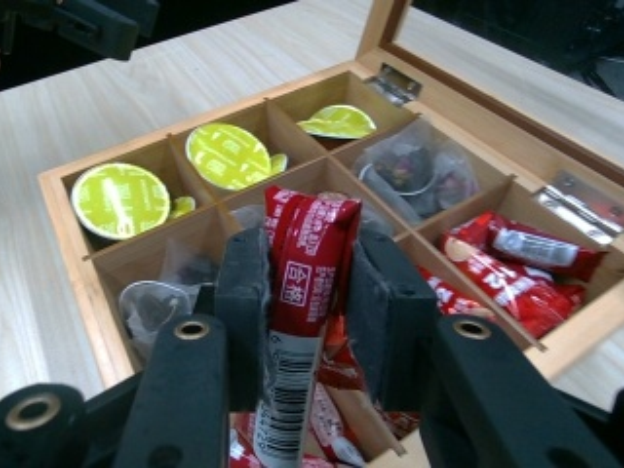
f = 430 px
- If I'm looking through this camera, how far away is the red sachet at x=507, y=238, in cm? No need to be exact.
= 21
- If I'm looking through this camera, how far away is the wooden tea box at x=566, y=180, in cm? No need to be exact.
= 21
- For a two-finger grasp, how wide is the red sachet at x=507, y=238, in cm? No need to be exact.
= 2
